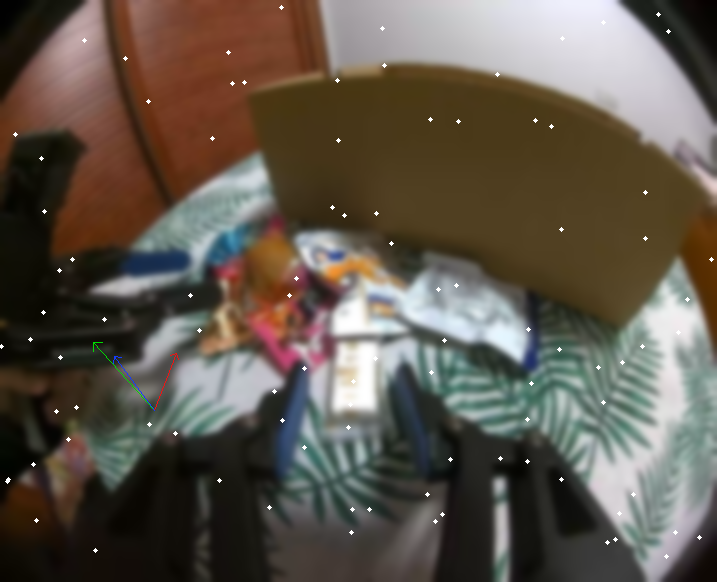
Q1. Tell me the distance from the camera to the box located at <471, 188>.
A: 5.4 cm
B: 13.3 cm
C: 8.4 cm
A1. B

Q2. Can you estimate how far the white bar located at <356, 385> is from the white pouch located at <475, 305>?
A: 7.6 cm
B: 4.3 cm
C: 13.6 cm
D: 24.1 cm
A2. A

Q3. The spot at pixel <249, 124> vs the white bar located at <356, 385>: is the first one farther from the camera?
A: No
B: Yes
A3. B

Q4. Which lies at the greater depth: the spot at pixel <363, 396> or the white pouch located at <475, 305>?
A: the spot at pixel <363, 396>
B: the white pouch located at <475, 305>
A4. B

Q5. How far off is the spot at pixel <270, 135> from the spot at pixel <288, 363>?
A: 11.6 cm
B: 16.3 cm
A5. B

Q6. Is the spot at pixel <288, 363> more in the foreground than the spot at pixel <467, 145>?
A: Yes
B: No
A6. B

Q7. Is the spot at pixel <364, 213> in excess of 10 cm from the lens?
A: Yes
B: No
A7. A

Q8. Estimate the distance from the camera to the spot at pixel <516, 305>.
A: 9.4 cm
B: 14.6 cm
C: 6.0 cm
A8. B

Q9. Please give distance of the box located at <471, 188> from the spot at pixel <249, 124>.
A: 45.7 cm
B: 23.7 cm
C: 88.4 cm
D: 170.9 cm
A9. C

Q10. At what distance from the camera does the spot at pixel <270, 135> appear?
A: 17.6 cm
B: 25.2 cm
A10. A

